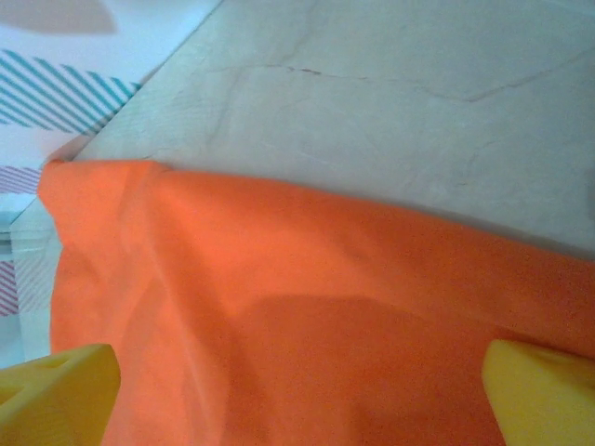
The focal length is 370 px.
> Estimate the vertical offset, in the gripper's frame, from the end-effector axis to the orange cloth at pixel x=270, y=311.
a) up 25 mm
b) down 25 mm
b) down 25 mm
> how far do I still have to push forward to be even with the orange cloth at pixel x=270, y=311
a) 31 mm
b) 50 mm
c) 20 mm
b) 50 mm
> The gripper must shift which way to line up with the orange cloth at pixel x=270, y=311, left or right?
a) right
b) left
b) left
